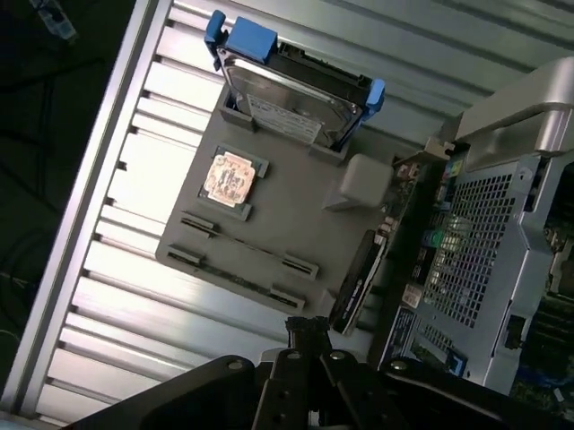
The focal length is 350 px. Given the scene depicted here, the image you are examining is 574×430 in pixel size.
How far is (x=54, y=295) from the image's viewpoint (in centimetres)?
37.0

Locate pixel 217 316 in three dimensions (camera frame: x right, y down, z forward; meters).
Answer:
(-0.072, 0.102, 0.369)

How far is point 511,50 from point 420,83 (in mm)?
107

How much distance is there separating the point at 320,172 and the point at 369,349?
0.627 ft

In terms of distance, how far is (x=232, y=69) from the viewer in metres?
0.233

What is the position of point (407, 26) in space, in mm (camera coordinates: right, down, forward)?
(131, -209, 378)

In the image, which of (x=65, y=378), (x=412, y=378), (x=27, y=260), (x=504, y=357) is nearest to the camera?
(x=412, y=378)

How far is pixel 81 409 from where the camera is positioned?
14.47 inches

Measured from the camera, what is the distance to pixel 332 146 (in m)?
0.323

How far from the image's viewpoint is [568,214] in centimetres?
35.7

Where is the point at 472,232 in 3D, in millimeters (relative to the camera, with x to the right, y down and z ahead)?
(145, 10, 274)

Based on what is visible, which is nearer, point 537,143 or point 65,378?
point 537,143

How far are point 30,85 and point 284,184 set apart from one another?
3.935 feet

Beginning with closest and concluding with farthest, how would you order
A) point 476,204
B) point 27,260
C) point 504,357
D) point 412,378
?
point 412,378 → point 504,357 → point 476,204 → point 27,260

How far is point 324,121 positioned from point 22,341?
0.379 meters

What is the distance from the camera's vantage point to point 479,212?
0.903ft

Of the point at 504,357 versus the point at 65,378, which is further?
the point at 65,378

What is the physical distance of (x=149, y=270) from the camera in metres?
0.369

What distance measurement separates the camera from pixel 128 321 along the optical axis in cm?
36.9

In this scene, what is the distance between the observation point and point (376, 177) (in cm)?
23.0

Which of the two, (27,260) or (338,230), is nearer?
(338,230)

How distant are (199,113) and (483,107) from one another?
26.7 centimetres

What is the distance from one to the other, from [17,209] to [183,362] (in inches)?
44.06
